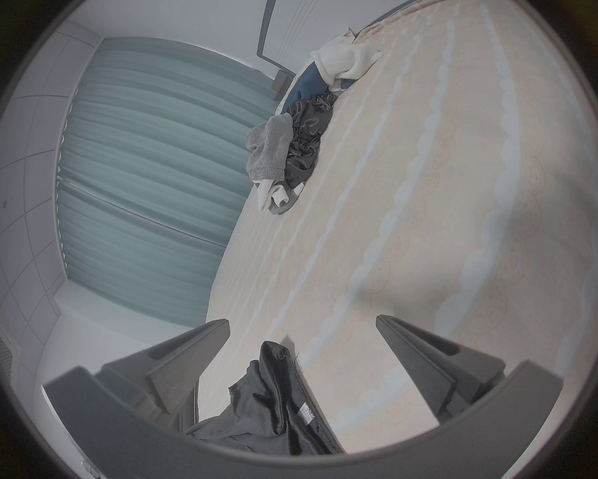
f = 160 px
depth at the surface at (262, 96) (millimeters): 1136
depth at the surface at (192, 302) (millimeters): 1862
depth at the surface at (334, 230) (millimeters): 187
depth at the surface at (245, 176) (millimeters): 1423
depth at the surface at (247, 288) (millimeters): 402
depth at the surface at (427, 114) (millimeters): 110
